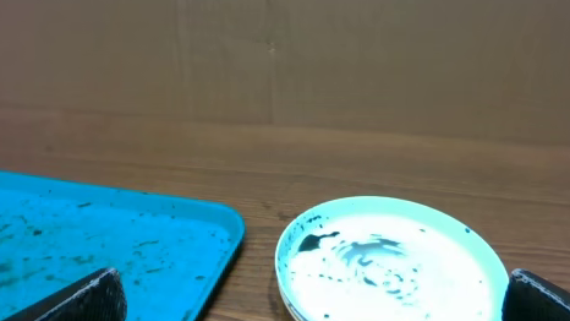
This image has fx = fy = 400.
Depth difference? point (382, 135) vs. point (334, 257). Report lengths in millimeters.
Roughly 250 millimetres farther from the camera.

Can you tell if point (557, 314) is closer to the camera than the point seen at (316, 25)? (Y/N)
Y

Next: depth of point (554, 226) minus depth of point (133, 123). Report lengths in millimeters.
That's about -267 millimetres.

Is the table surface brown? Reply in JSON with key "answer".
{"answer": "yes"}

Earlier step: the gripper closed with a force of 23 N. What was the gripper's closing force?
23 N

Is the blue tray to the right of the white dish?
No, the blue tray is to the left of the white dish.

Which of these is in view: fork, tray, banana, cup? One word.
Tray

